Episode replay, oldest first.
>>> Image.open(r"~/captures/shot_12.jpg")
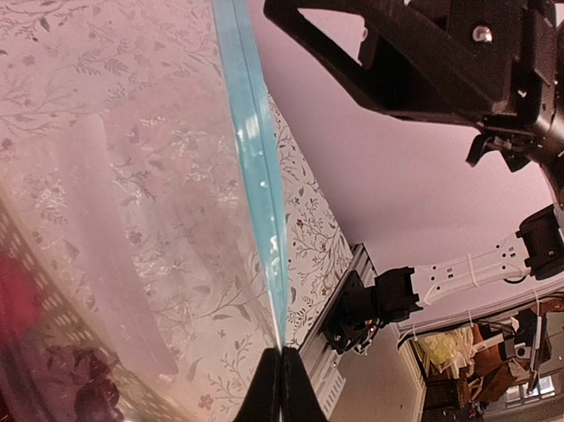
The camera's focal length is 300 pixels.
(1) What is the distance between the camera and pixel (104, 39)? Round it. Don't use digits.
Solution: Thirty-two centimetres
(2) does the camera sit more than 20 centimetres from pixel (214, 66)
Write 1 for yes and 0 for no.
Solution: 1
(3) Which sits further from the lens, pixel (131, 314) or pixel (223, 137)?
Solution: Pixel (223, 137)
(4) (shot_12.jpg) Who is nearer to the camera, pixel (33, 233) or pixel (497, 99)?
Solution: Pixel (497, 99)
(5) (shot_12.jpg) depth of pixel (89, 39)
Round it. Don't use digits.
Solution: Thirty centimetres
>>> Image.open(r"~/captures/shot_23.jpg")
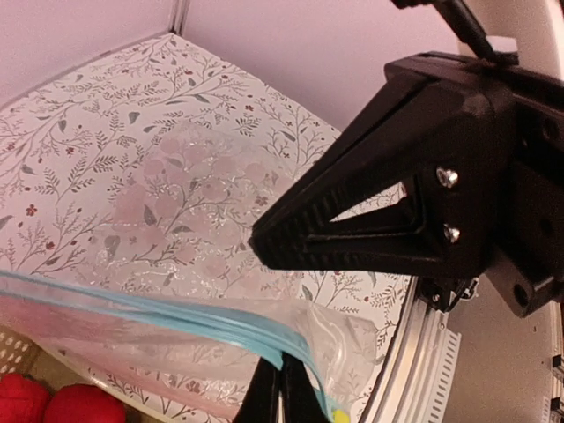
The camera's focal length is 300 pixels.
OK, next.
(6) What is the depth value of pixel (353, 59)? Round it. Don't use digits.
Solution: Fifty-three centimetres
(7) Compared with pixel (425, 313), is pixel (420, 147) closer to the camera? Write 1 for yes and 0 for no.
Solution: 1
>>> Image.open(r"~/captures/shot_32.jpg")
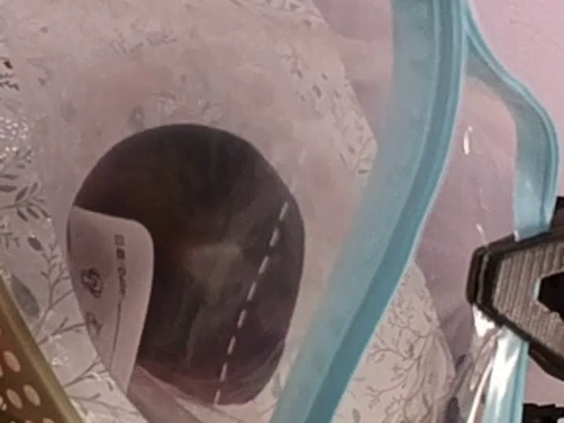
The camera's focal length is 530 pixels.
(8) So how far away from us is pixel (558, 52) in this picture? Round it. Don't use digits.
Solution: Fifty-nine centimetres
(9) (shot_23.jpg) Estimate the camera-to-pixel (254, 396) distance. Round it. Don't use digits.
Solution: Six centimetres
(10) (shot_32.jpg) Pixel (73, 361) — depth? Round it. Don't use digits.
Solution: Twenty-six centimetres
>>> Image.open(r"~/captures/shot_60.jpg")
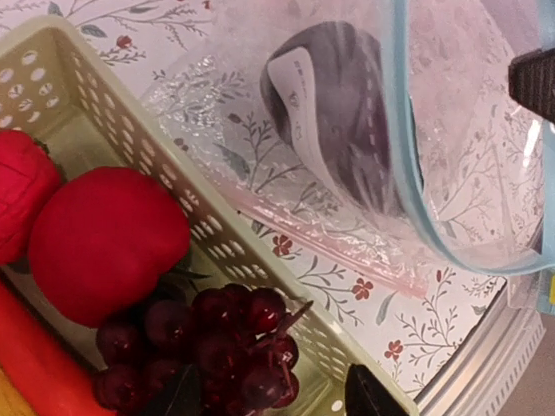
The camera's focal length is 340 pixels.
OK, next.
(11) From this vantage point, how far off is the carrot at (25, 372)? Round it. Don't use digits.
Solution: Thirteen centimetres
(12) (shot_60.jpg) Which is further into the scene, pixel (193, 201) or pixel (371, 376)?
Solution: Pixel (193, 201)
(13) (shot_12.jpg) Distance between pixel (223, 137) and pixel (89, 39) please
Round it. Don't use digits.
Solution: Twenty-five centimetres
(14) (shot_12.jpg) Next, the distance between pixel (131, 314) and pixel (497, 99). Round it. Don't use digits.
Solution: Thirty centimetres
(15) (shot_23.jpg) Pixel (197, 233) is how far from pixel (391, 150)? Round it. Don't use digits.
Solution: Thirty-two centimetres
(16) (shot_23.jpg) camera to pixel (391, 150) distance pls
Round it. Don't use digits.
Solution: Seven centimetres
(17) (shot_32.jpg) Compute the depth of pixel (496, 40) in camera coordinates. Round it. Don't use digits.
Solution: Sixty-three centimetres
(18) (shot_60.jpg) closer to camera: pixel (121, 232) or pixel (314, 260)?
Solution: Pixel (121, 232)
